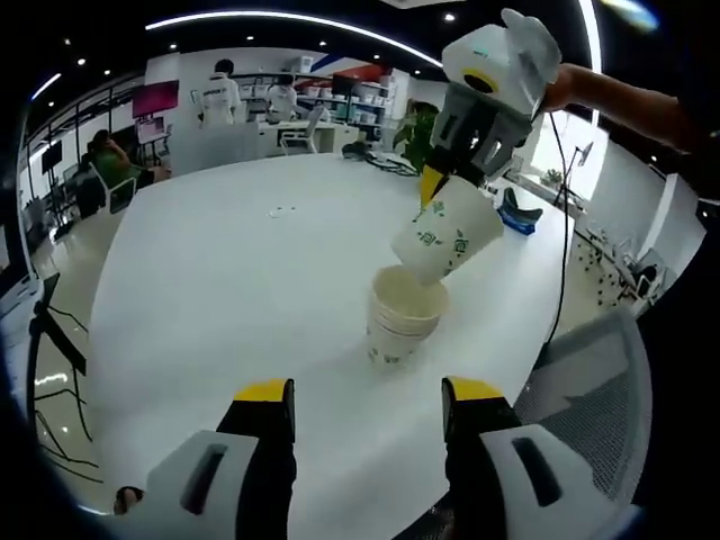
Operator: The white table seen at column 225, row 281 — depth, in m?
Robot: 0.335 m.
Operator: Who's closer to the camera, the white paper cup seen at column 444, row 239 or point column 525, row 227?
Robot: The white paper cup seen at column 444, row 239.
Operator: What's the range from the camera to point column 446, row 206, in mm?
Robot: 182 mm.
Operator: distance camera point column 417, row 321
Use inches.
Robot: 7.5 in.
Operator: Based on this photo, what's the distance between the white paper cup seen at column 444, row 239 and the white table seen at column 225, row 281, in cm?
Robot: 33.1 cm.
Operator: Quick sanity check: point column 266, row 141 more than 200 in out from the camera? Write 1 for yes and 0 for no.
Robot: 0
